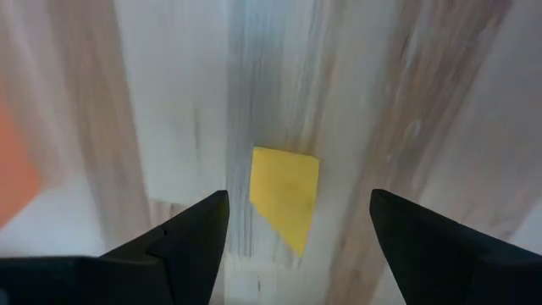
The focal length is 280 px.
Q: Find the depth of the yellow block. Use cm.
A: 12.1
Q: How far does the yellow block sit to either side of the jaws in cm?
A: left by 0.4
